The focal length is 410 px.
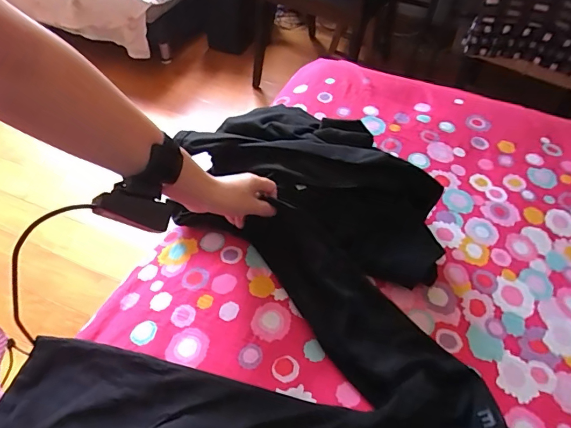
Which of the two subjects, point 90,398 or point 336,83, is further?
point 336,83

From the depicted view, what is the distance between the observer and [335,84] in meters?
0.856

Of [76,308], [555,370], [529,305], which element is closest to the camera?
[555,370]

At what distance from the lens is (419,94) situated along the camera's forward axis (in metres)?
0.867

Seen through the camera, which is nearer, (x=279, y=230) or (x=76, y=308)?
(x=279, y=230)

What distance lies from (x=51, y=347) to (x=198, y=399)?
0.192 metres

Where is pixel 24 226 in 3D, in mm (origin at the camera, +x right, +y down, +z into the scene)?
(-875, 41, 1387)

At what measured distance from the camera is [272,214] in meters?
0.548

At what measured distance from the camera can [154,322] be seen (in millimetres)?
508

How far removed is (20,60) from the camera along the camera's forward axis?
287 mm

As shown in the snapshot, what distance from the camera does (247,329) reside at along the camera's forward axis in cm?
50.5

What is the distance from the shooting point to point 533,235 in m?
0.638

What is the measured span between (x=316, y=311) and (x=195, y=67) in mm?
1654

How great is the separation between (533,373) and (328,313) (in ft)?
0.840

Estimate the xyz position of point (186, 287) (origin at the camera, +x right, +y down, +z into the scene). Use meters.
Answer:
(-0.130, 0.096, 0.541)

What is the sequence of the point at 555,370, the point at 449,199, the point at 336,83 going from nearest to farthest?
the point at 555,370
the point at 449,199
the point at 336,83

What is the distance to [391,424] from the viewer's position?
0.420 m

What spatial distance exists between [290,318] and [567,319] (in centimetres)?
37.1

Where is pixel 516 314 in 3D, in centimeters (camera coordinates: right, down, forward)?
(30.5, 13.3, 54.6)

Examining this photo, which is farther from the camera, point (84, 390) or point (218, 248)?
point (218, 248)

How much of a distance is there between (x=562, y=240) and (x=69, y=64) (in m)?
0.692

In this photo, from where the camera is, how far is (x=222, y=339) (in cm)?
49.7

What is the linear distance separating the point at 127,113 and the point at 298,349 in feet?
1.063
